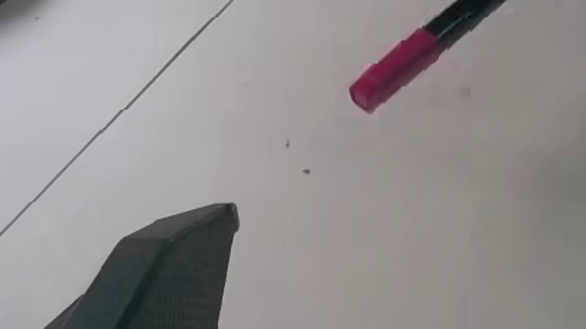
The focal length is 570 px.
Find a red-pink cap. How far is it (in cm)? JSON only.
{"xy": [417, 52], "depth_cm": 18.3}
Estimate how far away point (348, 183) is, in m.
0.212
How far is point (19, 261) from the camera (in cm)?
21.6
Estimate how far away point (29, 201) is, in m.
0.238
